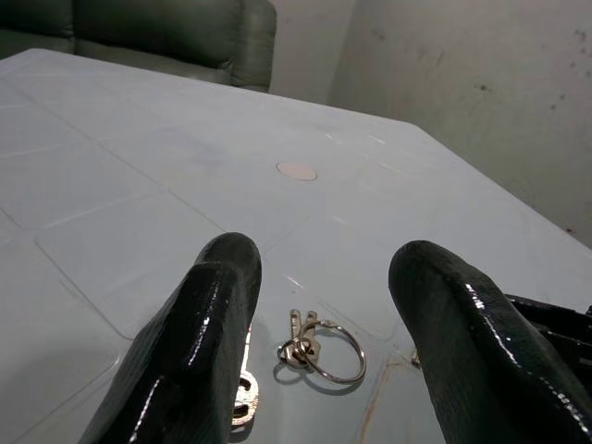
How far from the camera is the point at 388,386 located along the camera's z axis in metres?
0.205

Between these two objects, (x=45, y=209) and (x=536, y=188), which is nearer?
(x=45, y=209)

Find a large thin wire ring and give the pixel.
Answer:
(320,351)

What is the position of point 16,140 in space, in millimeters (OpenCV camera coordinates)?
(-262, -73, 341)

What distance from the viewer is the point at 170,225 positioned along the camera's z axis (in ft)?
0.934

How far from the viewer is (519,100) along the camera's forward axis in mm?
875

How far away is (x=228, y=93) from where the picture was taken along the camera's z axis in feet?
2.340

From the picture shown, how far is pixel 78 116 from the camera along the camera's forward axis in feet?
1.410

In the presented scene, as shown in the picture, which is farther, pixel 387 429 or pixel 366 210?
pixel 366 210

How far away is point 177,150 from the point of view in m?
0.412

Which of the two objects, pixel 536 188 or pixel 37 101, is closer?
pixel 37 101

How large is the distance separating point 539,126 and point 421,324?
932 millimetres

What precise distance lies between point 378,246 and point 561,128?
713 mm

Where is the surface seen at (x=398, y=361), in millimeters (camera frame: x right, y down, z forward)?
(57, 83, 222)

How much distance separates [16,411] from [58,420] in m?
0.017

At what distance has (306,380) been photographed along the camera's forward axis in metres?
0.194

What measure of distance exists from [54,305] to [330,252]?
0.627 feet

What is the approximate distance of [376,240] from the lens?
0.347 metres
